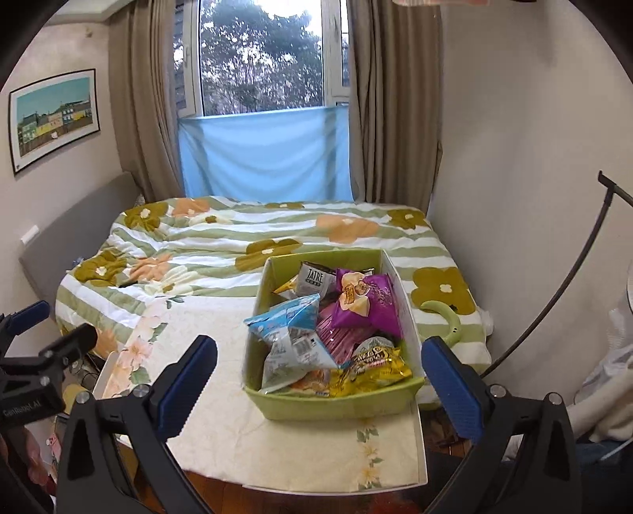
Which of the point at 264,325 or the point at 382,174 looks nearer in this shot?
the point at 264,325

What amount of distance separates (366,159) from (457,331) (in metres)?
1.122

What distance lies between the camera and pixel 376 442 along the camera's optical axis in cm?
31.3

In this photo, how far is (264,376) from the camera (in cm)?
30.7

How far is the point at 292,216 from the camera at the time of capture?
1.249m

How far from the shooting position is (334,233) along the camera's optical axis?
44.33 inches

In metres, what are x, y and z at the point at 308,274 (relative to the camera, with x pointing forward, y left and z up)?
(0.447, 0.018, -0.009)

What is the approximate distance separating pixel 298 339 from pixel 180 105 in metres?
1.849

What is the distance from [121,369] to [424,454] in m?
0.644

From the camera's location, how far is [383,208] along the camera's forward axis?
139.4 centimetres

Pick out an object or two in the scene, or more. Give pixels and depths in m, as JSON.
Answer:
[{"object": "blue bag", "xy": [291, 332], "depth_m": 0.304}, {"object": "box", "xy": [336, 403], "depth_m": 0.279}, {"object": "yellow packet", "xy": [374, 366], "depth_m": 0.299}, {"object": "purple bag", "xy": [366, 303], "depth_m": 0.377}]

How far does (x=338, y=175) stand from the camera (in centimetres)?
161.4

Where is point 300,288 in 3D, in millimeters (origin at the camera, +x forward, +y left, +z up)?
(461, 35, -35)

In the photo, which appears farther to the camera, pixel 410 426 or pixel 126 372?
pixel 126 372

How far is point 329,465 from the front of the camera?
0.944 feet

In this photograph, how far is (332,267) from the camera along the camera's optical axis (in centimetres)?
53.2

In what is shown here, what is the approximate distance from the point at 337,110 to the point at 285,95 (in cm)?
36.2

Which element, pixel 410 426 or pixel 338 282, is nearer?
pixel 410 426
